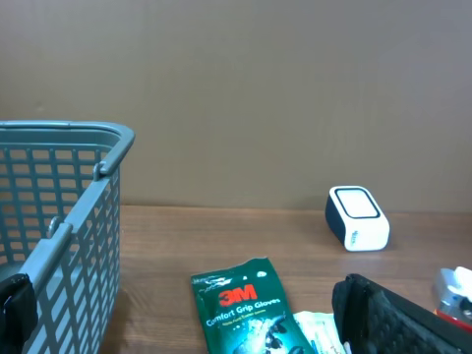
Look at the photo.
Going 15 cm along the direction the fingers point: short of the crinkled green glove packet at column 246, row 318 still? Return JSON. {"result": true}
how far left right up down to get on the crinkled green glove packet at column 246, row 318
Measure in cm. Return JSON. Use signs: + is right and down. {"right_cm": 8.0, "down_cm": 30.2}
